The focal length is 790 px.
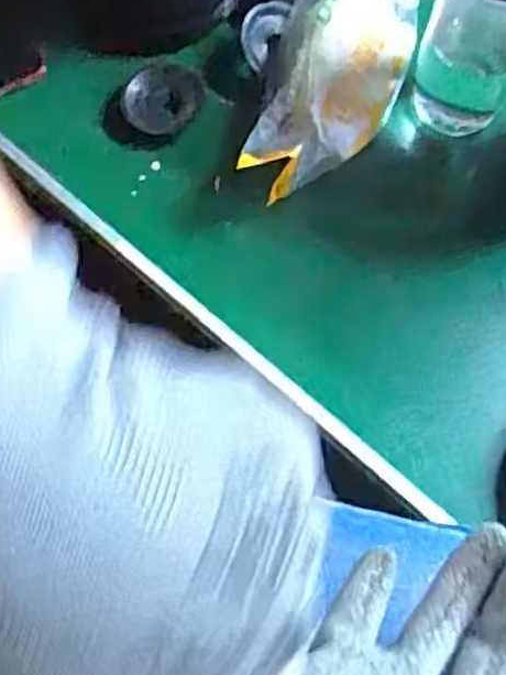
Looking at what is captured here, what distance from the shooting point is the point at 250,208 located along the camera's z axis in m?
0.585

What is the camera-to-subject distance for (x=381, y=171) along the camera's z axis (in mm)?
597

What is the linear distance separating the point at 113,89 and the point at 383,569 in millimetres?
431

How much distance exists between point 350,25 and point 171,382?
1.579 feet

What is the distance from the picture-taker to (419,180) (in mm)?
590

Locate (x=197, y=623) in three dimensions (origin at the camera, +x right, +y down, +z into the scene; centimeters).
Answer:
(-1.1, 5.5, 15.2)

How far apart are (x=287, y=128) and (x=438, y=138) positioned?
12.8 centimetres

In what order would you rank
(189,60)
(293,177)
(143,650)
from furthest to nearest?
(189,60) > (293,177) > (143,650)

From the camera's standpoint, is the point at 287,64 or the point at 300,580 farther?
the point at 287,64

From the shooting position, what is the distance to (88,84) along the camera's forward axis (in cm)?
60.2

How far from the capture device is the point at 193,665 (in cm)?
15.2

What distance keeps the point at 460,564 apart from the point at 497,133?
38.5 cm

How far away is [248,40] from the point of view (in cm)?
59.7

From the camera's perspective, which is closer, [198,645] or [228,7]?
[198,645]

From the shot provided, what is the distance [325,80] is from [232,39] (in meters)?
0.098

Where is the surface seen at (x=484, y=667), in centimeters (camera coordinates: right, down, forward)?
(7.8, 11.2, 27.1)

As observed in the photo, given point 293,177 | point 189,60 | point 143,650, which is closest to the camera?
point 143,650

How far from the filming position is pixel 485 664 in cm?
27.2

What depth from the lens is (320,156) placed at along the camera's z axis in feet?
1.797

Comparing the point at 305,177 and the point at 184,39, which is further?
the point at 184,39

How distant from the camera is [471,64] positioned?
0.566m

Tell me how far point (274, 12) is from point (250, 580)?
1.731 ft

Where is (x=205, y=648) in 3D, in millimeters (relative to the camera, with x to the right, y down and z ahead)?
(-9, 60, 153)
